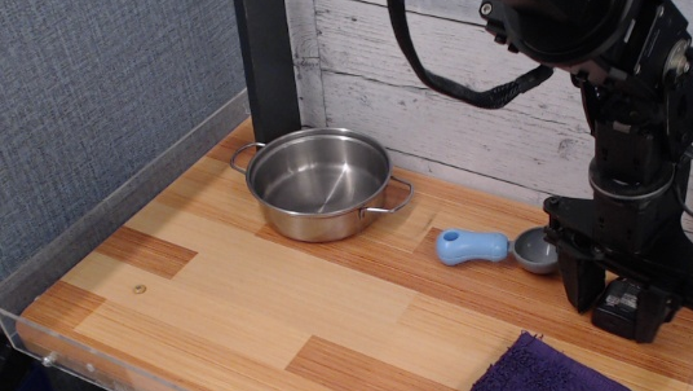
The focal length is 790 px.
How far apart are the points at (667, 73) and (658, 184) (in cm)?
6.5
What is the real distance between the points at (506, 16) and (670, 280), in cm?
17.8
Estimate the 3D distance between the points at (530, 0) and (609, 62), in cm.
6.6
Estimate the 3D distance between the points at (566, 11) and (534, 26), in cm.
2.7
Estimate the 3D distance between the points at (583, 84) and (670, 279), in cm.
11.6
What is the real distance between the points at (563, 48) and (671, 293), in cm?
18.3
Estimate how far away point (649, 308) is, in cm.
41.8
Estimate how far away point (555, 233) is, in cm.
45.0
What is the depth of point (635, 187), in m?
0.37
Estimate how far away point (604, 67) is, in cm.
29.4
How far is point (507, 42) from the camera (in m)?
0.31
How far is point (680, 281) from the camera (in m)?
0.41
